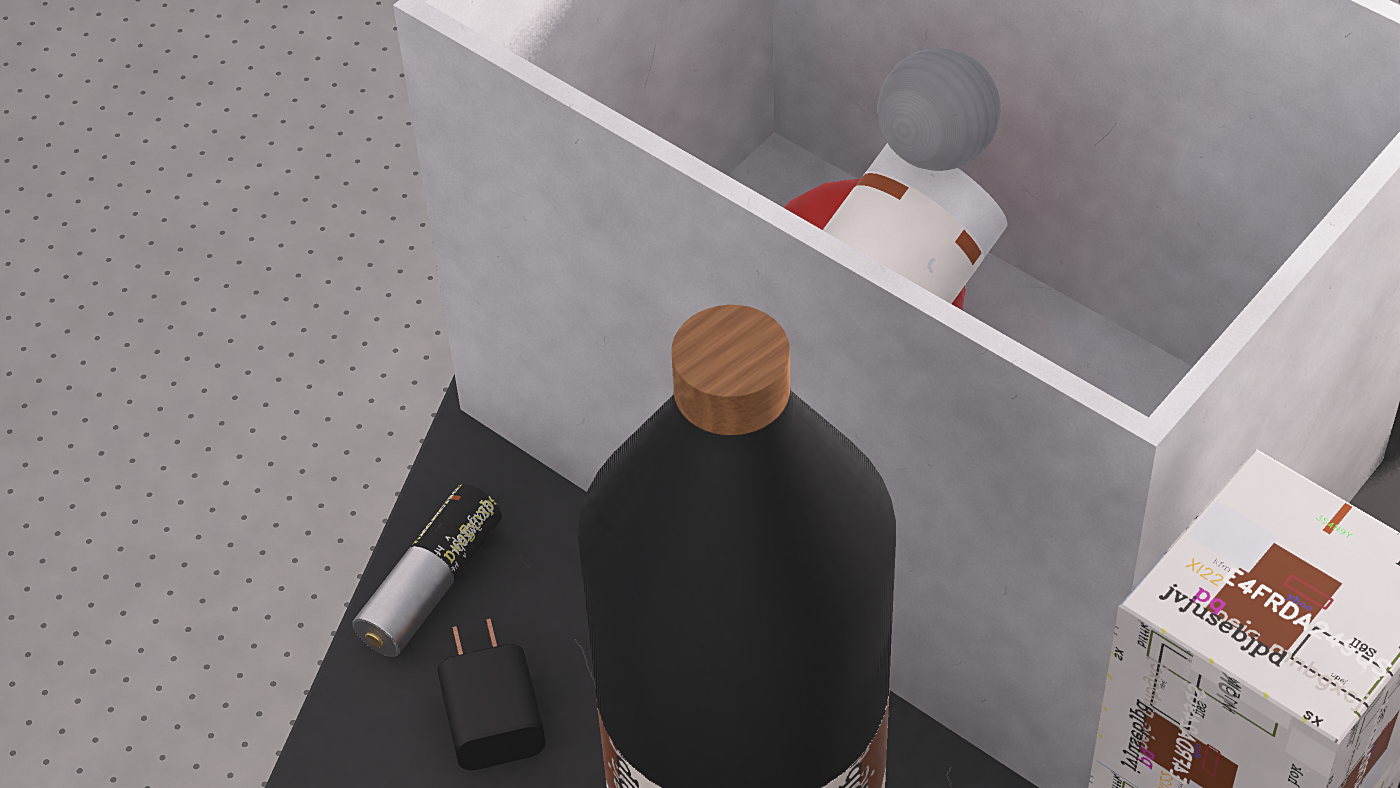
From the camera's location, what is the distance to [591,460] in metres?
1.014

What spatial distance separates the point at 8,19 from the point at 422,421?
0.616 meters

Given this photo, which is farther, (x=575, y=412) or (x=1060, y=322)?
(x=1060, y=322)

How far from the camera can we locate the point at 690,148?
109.2 centimetres

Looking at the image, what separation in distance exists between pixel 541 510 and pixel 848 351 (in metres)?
0.224

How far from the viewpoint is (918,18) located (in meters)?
1.030

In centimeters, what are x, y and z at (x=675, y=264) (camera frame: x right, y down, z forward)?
(-0.8, -4.3, 87.8)

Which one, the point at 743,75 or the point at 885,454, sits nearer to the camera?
the point at 885,454

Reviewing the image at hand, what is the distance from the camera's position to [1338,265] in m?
0.830

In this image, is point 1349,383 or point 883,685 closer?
point 883,685

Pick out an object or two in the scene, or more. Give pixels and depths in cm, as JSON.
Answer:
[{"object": "battery", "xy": [427, 570], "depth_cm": 99.0}, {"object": "bottle", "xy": [739, 580], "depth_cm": 70.1}]

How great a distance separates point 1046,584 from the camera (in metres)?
0.856

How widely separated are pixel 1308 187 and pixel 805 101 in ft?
0.804

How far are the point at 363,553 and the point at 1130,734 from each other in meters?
1.309

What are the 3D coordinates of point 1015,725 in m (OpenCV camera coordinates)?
(0.110, 0.115, 0.930)

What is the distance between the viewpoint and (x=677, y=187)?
0.846 meters

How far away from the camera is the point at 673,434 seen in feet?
2.278

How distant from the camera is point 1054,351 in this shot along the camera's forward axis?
1067mm
